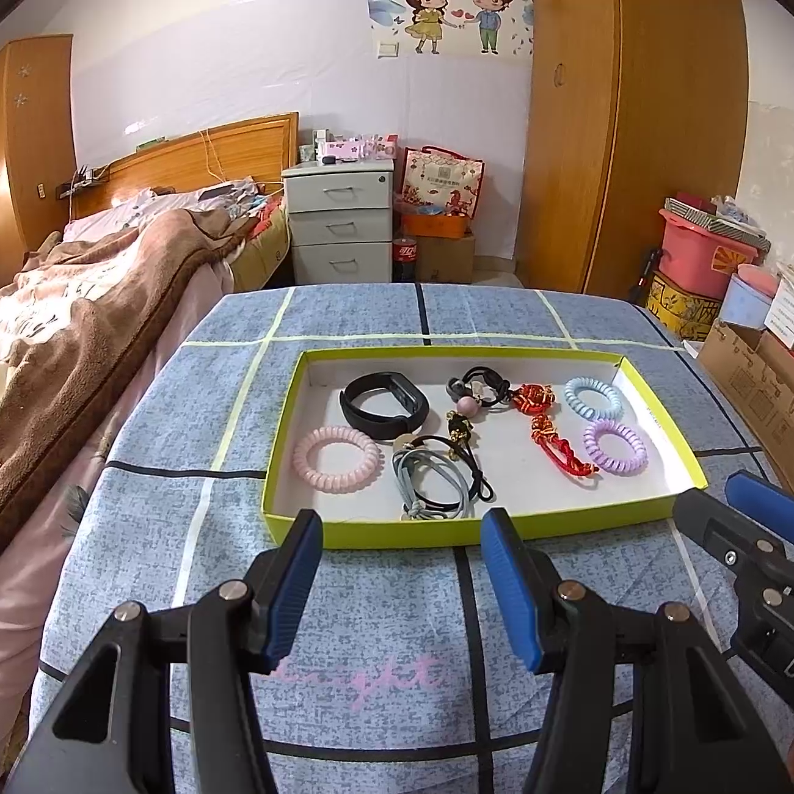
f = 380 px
Prompt: Hey, can you tell me if the black wristband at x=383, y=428 is narrower than 80 millimeters?
Response: Yes.

Prompt: Toward the pink bead at x=468, y=406, how far does the tray at x=502, y=433 need to go in each camera direction: left/right, up/down, forward/back? Report lengths in millimeters.
Response: left by 25, up by 20 and forward by 3

